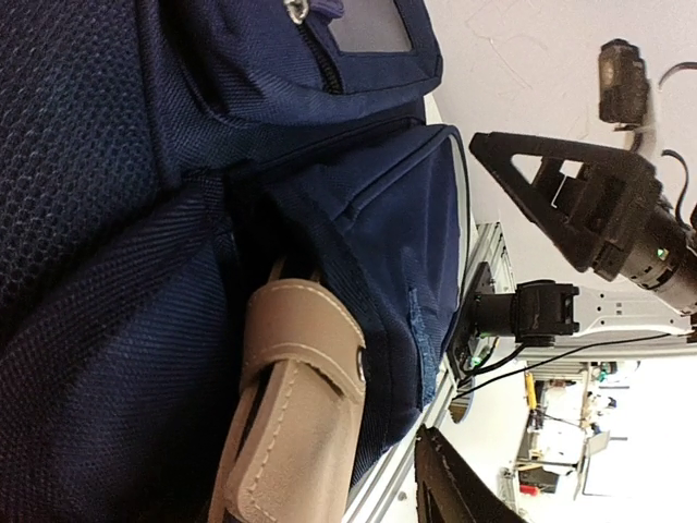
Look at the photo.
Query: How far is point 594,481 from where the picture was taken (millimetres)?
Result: That's 3171mm.
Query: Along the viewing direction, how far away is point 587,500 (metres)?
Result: Roughly 3.031m.
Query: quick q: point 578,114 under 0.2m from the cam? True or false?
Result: false
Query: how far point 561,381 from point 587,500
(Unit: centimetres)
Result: Roughly 213.8cm.
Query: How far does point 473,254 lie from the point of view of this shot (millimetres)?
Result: 574mm, roughly.
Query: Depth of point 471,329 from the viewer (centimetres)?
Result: Somewhere near 49.6cm.
